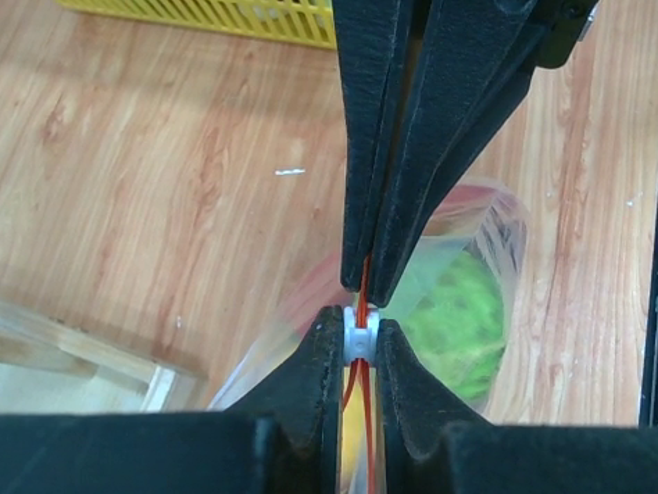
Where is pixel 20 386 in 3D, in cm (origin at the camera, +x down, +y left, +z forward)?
(11.6, 25.6, 46.1)

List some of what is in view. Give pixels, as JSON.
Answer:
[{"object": "green ball", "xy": [460, 315]}]

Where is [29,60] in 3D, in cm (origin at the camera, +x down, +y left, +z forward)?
(-19.8, 31.6, 59.4)

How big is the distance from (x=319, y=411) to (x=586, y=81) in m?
0.449

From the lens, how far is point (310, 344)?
0.381ft

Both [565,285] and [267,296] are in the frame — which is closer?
[565,285]

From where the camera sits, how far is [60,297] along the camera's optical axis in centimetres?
48.7

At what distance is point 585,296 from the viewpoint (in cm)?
38.4

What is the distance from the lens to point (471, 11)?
97mm

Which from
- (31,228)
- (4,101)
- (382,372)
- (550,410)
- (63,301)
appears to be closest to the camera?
(382,372)

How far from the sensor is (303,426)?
0.073 metres

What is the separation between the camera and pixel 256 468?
0.032 metres

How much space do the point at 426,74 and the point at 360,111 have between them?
0.052 feet

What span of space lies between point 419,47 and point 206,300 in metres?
0.373

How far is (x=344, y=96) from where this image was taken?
11.3cm

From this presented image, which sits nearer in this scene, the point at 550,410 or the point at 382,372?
the point at 382,372

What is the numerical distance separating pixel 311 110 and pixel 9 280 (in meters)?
0.314

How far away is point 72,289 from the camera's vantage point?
1.596 ft
